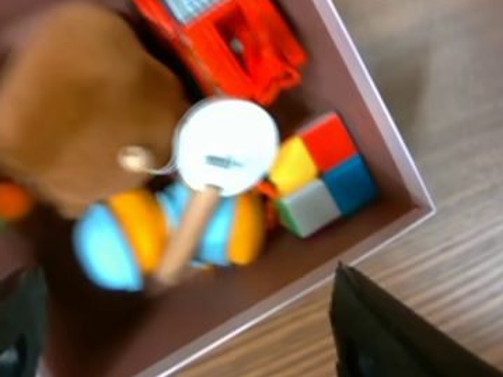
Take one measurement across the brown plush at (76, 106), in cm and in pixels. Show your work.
Real span ≈ 8.5 cm
Edge pixels: (7, 61), (163, 163)
Span in the image = √((163 - 7)² + (163 - 61)²) = 186 px
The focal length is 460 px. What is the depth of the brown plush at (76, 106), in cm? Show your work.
Distance from the camera = focal length · real span / span in the image = 460 · 8.5 / 186 = 21.0 cm
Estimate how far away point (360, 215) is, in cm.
23.2
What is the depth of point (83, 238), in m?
0.235
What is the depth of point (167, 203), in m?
0.238
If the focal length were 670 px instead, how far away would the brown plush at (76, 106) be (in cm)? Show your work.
Distance from the camera = focal length · real span / span in the image = 670 · 8.5 / 186 = 30.6 cm
